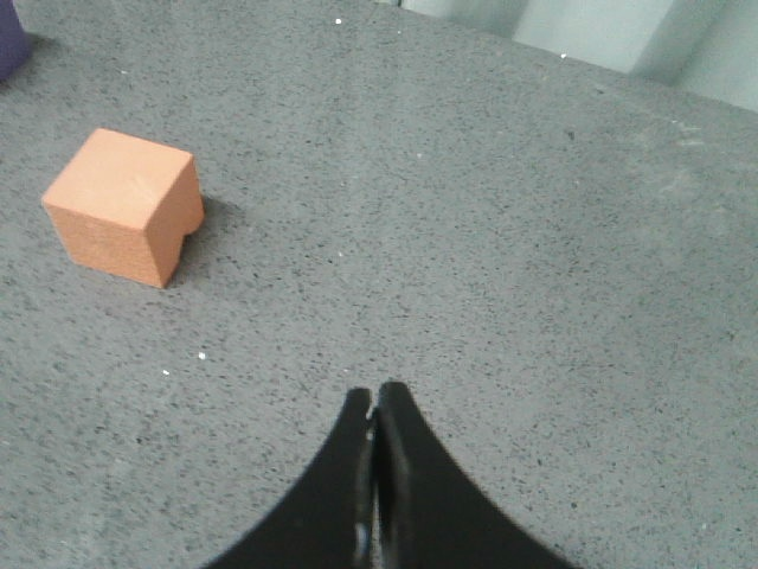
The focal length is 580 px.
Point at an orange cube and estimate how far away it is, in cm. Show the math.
Pixel: (124, 202)
Opposite edges: (53, 184), (198, 226)
Size in pixels = √((198 − 53)² + (226 − 184)²) = 151 px
Real size ≈ 8.8 cm
Depth = focal length × real size / size in pixels = 580 × 8.8 / 151 = 33.8 cm
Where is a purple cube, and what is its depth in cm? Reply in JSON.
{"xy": [19, 52], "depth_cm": 44.8}
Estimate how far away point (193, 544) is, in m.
0.282
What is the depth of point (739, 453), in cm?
35.1
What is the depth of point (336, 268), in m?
0.387
